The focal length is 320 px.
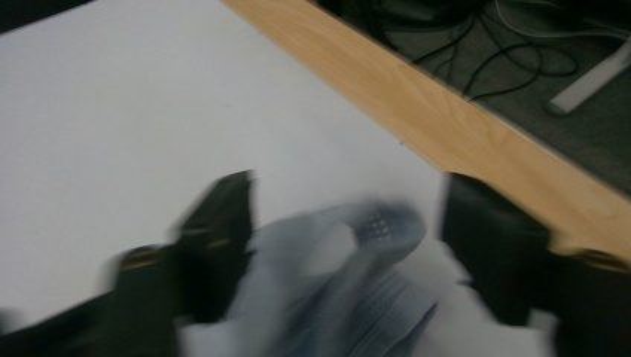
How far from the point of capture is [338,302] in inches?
6.76

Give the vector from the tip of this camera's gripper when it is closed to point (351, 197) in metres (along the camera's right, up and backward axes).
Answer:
(0.017, -0.007, -0.117)

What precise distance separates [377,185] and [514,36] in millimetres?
1488

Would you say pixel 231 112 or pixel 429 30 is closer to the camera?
pixel 231 112

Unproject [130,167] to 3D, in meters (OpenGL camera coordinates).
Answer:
(-0.145, 0.008, -0.252)

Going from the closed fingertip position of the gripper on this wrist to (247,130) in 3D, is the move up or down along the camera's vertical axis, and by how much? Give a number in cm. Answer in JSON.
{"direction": "up", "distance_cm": 4.6}

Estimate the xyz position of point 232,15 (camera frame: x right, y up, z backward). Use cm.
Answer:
(-9.3, 18.5, -36.7)

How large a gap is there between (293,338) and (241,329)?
0.028 metres

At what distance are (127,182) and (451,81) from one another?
1218mm

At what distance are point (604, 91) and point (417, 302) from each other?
56.46 inches

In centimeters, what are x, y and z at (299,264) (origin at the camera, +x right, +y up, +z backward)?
(-0.9, -5.3, -19.8)

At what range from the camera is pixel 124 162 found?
25.5 cm

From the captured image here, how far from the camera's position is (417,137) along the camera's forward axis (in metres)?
0.281

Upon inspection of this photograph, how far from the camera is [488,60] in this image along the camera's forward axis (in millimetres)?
1261

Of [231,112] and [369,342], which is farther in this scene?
[231,112]

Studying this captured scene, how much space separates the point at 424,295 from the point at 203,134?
0.673 ft

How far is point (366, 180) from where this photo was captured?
236 mm

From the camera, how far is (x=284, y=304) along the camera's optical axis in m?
0.179

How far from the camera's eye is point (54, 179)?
0.249 m

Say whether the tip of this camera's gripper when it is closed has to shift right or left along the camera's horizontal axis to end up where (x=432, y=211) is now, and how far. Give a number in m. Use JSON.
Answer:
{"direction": "right", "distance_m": 0.071}

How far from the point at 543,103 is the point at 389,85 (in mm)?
1100

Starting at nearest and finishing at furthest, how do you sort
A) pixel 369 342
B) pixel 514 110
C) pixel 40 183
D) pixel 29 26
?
pixel 369 342 → pixel 40 183 → pixel 29 26 → pixel 514 110

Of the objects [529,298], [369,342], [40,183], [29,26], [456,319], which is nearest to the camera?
[529,298]

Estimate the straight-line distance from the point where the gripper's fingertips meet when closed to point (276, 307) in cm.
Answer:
9.7

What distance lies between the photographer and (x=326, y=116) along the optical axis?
0.274 meters

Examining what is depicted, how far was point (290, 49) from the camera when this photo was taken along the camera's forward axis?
0.356 m

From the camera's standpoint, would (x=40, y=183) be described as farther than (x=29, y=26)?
No
